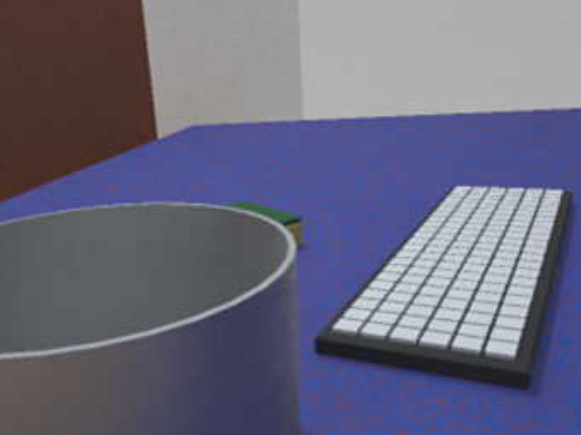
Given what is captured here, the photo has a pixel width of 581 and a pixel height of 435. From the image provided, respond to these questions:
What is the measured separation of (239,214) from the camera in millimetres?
353

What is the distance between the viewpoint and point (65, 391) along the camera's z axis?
0.199 m

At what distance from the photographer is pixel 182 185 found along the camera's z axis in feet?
3.199

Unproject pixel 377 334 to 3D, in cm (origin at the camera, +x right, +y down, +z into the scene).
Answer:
(5.6, 7.6, 41.9)

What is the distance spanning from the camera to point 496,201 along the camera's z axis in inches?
28.37

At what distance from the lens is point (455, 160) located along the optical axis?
1034mm

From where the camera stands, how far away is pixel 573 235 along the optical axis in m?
0.649

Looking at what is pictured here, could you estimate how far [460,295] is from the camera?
0.476m

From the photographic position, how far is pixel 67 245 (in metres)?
0.379

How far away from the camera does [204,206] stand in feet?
1.211
